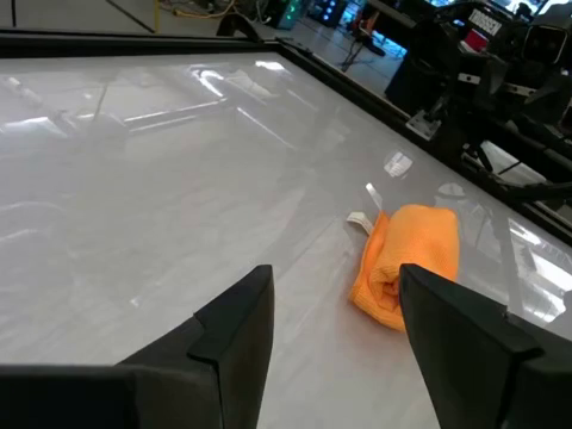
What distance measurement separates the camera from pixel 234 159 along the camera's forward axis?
0.378 metres

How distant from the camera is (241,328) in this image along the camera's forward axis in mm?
70

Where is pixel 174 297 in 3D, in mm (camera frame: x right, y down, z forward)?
(-66, 49, 230)

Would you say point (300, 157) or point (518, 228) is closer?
point (300, 157)

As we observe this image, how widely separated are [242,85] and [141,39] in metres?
0.136

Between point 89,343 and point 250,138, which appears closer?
point 89,343

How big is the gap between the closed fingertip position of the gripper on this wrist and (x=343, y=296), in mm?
192

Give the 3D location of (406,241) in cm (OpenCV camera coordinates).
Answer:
(9.2, 2.0, 29.0)

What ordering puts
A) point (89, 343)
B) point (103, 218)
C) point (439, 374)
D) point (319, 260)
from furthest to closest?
point (319, 260) > point (103, 218) > point (89, 343) > point (439, 374)

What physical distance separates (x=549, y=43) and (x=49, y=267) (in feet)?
1.883

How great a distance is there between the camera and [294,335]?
9.70 inches

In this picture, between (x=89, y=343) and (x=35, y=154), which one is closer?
(x=89, y=343)

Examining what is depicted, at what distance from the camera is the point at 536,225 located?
626 millimetres

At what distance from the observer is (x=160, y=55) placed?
500 millimetres

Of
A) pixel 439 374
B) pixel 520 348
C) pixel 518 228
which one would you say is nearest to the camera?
pixel 520 348

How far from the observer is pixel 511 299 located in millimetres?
398

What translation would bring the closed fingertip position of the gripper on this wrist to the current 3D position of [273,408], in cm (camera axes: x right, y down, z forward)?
(-2.0, 8.3, 9.5)

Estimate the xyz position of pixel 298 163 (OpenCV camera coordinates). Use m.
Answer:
(0.014, -0.056, 0.429)

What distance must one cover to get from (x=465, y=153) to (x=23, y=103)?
24.99 inches

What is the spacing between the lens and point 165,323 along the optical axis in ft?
0.705

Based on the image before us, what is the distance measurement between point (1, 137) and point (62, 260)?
4.57 inches

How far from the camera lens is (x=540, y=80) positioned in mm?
474

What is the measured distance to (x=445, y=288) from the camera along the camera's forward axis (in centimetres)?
8.4

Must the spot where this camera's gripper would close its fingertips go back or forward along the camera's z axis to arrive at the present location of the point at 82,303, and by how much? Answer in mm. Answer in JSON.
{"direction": "forward", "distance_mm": 95}

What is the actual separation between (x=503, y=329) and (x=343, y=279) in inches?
9.68

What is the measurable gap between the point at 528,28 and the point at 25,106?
0.564 m

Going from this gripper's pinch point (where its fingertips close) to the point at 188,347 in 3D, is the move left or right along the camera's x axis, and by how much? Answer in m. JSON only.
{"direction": "left", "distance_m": 0.029}
